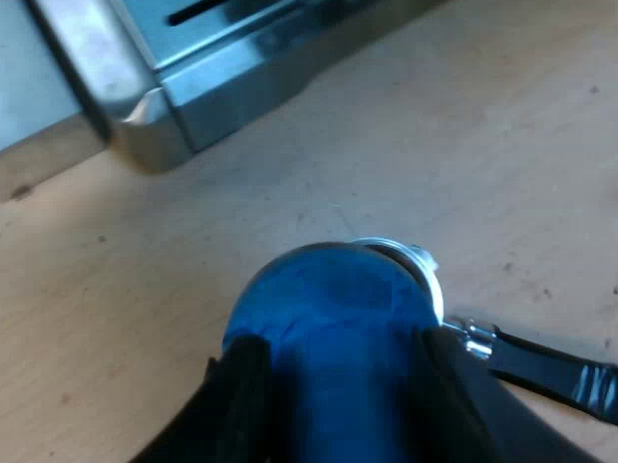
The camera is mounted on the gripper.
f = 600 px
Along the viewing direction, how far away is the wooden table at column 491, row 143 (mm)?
307
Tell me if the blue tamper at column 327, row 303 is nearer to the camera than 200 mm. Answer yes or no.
yes
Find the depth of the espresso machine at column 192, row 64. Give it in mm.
234
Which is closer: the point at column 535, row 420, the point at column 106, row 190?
point at column 535, row 420
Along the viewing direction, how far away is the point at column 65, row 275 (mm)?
270
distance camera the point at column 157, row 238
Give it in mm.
278
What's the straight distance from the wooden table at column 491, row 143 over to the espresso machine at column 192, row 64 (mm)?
156
